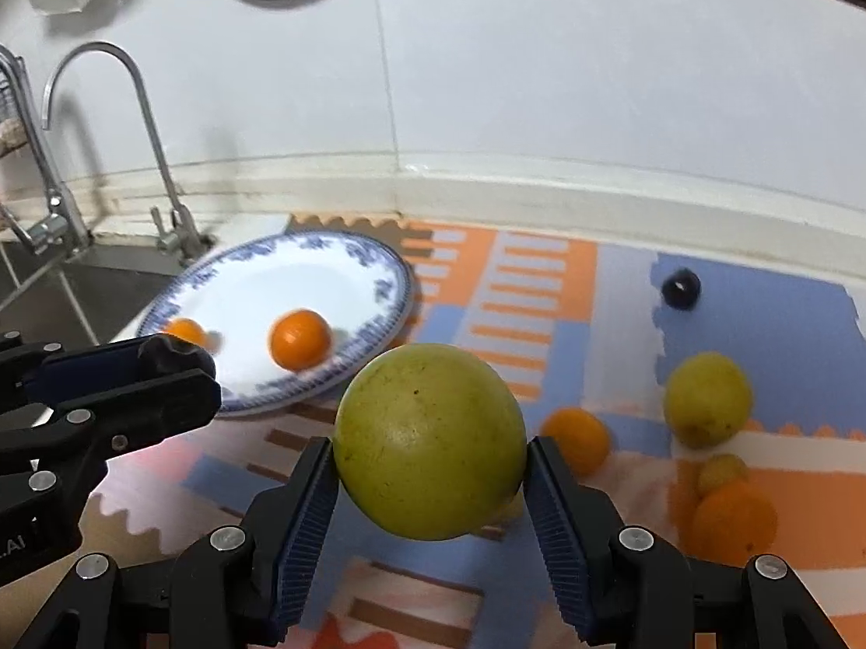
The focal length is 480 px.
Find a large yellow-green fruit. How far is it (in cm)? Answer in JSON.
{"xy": [429, 441], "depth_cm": 10.1}
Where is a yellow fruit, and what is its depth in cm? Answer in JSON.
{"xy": [708, 398], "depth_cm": 20.2}
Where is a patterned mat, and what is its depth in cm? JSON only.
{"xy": [813, 483], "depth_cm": 18.8}
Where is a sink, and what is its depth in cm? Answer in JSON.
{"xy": [35, 297], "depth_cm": 48.2}
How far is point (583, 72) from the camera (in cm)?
33.9
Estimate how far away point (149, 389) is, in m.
0.12
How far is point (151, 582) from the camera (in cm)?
6.6
